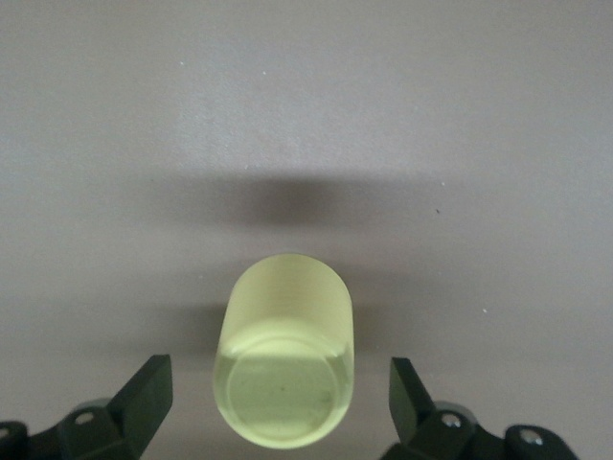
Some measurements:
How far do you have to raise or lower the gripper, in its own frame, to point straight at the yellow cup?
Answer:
Up 1.3 cm.
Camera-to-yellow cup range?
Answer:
14.1 cm.
